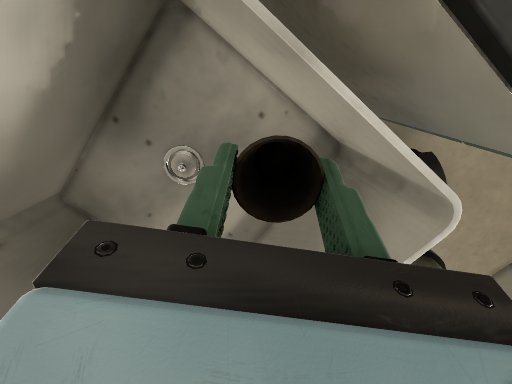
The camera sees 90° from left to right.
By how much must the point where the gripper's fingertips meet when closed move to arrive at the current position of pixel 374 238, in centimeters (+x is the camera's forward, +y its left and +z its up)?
(-5.6, -3.3, -3.3)

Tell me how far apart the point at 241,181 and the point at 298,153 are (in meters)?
0.037

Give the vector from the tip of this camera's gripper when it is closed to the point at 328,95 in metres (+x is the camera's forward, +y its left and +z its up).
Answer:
(0.100, -0.060, 0.080)

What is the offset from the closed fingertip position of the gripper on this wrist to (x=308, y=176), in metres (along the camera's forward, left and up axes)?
(-0.009, -0.018, -0.007)

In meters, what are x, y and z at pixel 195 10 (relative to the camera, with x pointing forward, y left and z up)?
(0.424, 0.101, 0.302)

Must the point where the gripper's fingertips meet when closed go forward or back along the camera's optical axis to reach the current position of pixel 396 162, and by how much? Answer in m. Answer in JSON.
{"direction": "forward", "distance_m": 0.139}

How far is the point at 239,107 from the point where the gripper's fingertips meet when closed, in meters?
0.401

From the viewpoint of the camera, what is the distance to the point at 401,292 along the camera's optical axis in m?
0.061

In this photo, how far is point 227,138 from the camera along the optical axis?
1.781 ft

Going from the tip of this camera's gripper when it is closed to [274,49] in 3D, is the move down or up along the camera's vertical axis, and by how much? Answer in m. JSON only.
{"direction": "up", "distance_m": 0.125}

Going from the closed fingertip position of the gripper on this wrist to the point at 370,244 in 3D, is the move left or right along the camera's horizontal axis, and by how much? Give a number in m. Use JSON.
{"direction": "right", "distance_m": 0.030}

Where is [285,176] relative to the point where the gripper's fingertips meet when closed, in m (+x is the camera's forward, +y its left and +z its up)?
(0.018, -0.008, -0.005)

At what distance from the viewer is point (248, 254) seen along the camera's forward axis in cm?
6.4

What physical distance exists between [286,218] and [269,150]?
0.049m

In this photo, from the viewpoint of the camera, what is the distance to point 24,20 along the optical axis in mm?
262

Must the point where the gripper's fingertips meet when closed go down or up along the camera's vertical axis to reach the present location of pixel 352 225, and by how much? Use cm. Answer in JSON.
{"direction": "down", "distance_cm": 2.9}

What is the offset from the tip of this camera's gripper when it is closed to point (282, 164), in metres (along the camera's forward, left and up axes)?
(0.016, -0.006, 0.002)

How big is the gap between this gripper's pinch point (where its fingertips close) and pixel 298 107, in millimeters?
402

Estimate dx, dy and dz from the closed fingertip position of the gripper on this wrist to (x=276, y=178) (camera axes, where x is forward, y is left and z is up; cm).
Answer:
(2.0, -0.2, -0.7)

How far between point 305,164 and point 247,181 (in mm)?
35
